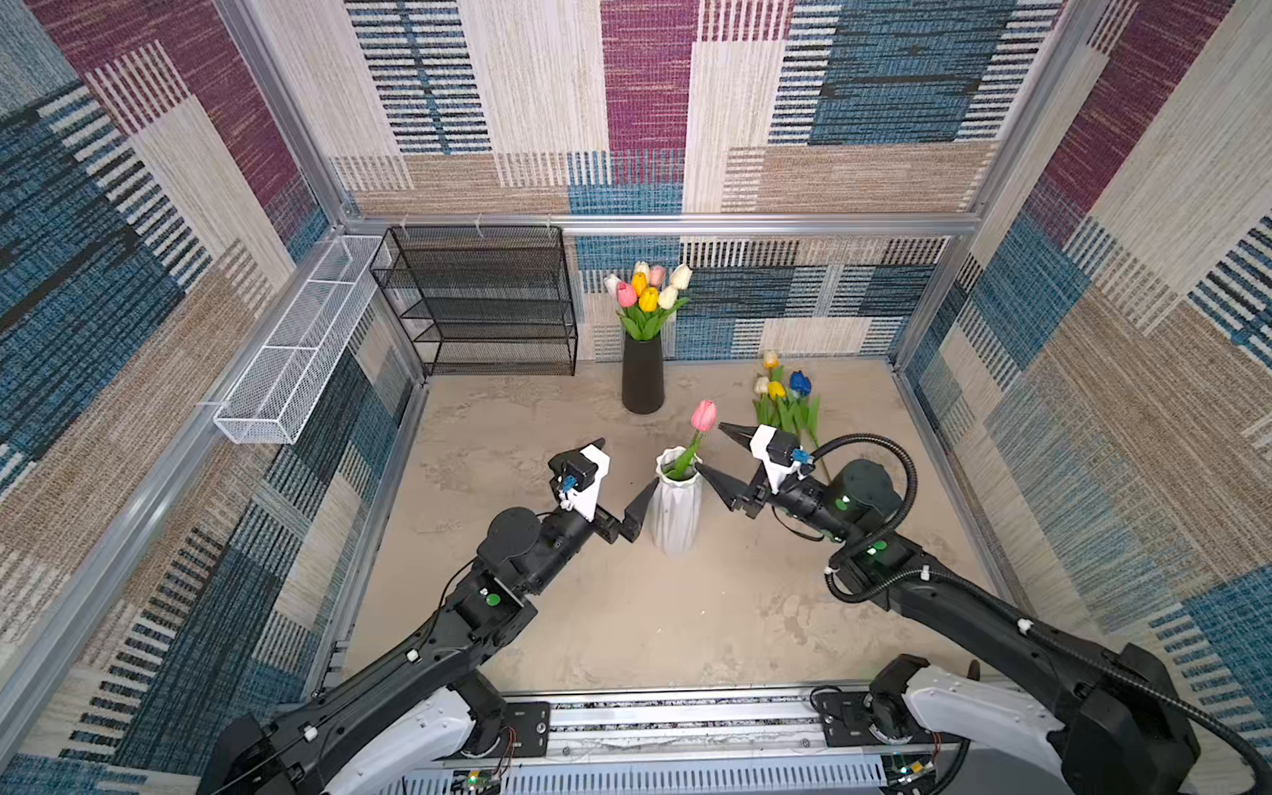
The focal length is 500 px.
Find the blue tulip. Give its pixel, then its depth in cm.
(799, 382), 113.6 cm
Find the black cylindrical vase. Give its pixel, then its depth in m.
(642, 382), 1.124 m
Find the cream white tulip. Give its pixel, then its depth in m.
(682, 274), 0.931 m
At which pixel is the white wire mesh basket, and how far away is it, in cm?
(342, 285), 89.1 cm
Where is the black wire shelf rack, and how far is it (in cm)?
(474, 301), 113.1 cm
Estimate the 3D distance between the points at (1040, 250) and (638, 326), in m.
0.69
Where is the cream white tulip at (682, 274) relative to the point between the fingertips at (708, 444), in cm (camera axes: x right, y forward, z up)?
-1.7, 24.8, 29.9
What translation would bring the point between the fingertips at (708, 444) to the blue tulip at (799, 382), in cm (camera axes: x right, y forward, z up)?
26.6, 45.2, 11.1
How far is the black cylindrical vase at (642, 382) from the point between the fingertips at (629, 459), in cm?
45.6
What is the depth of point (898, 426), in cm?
113.7
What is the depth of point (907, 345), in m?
1.25
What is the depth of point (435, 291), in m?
1.11
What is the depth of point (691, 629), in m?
0.84
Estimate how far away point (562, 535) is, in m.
0.61
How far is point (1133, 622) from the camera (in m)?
0.69
